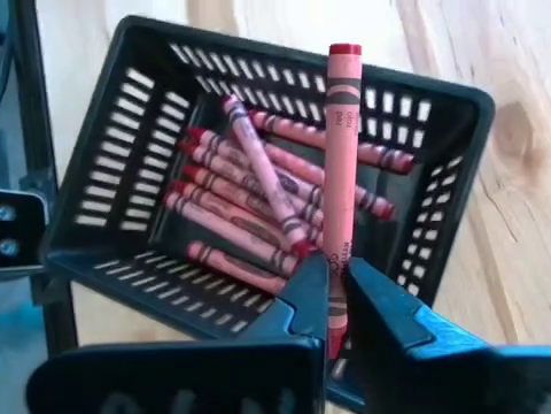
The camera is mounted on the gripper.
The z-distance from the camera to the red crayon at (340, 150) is 10.1 centimeters.
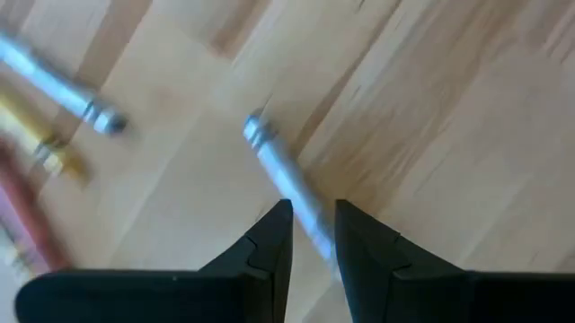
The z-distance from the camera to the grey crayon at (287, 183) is 12.3 centimeters.
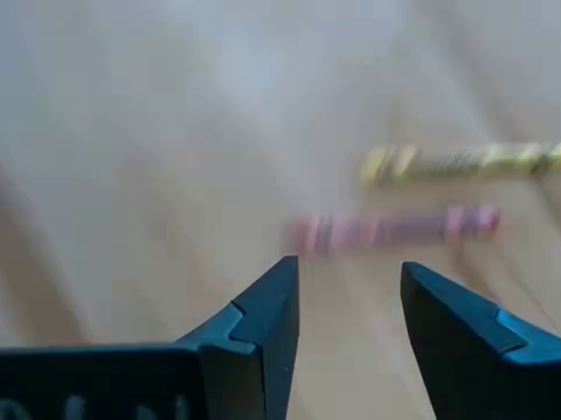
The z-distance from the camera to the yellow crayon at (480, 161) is 15.2 centimeters.
